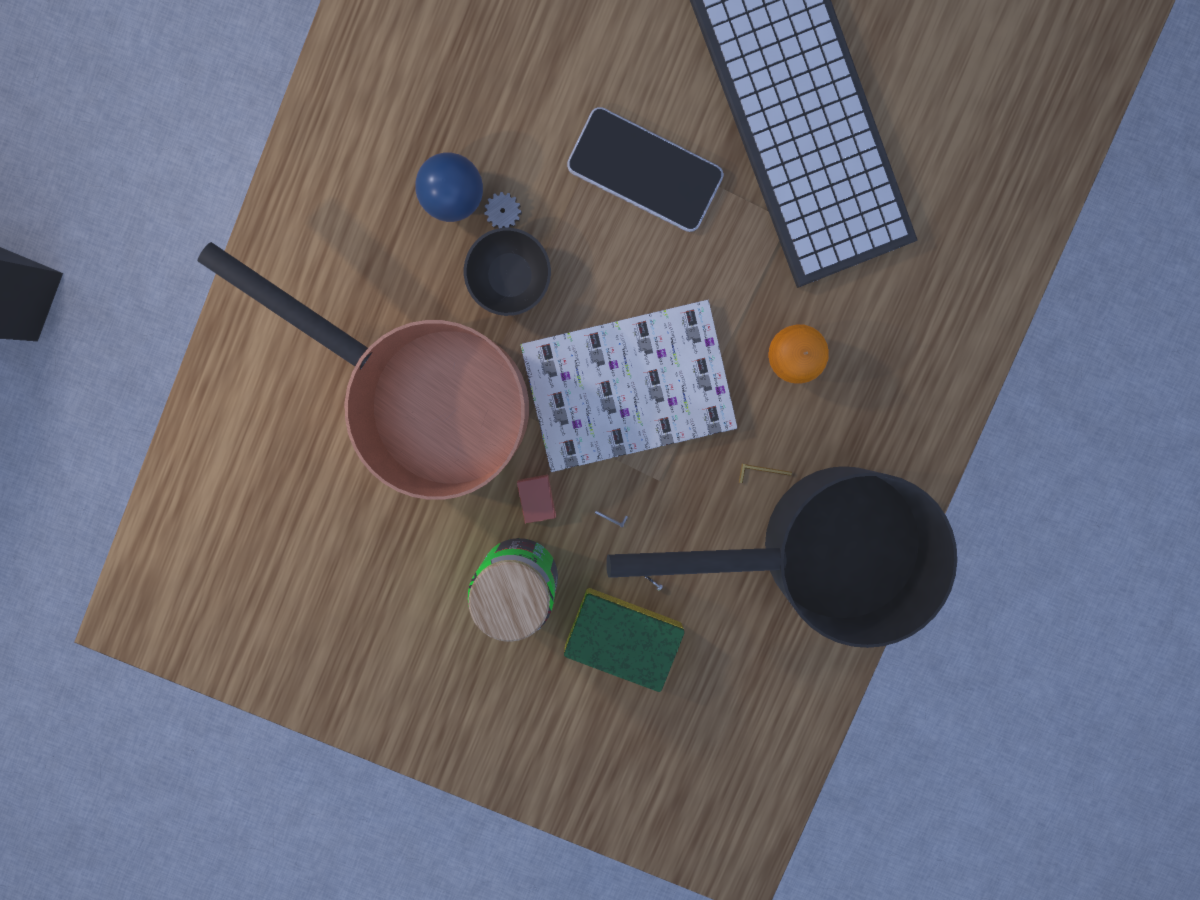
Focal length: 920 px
Please report the distance between the lens and the point at (924, 634).
a: 70 inches b: 125 inches c: 224 inches d: 401 inches
=> a: 70 inches
What distance separates the keyboard near (806, 132) from the camera?
a: 52 inches b: 37 inches c: 74 inches
=> b: 37 inches
Can you tell how far the point at (588, 458) is from the camera?
a: 13 inches b: 38 inches c: 19 inches d: 27 inches
=> b: 38 inches
The hex key near (761, 469) — depth?
a: 38 inches b: 19 inches c: 76 inches
=> a: 38 inches
Tell me how far it is between the point at (66, 201) and the keyboard near (806, 132).
a: 108 inches b: 56 inches c: 29 inches
=> b: 56 inches
Distance between the pot near (840, 556) and the hex key near (761, 469) please
a: 3 inches b: 2 inches c: 5 inches d: 9 inches
=> c: 5 inches
How far back from the lens is the block near (536, 499)?
a: 162 inches b: 78 inches c: 337 inches d: 37 inches
=> d: 37 inches
distance camera the pot near (840, 556)
a: 63 inches b: 38 inches
=> b: 38 inches
